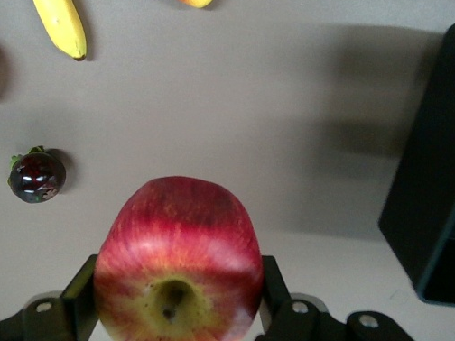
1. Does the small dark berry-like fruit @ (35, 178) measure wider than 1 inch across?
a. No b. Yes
b. Yes
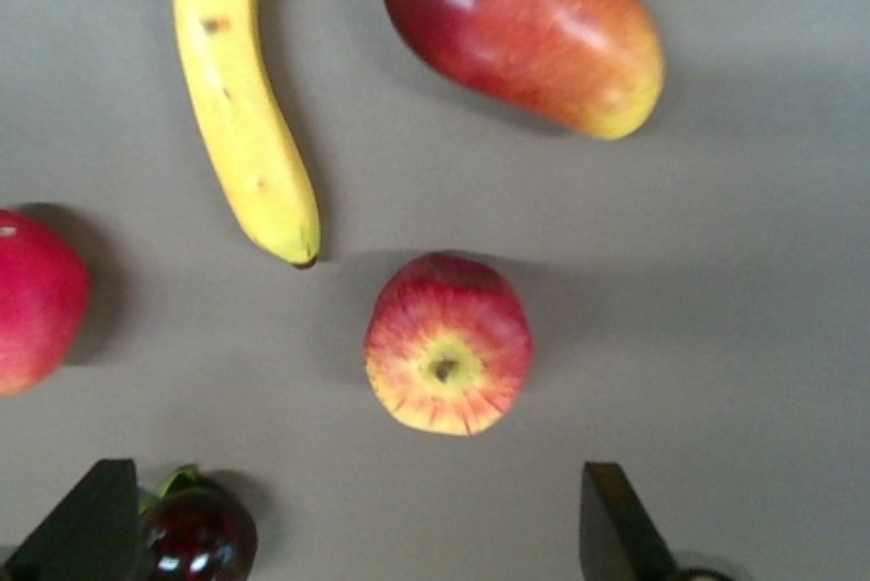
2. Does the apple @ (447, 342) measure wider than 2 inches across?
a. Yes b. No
a. Yes
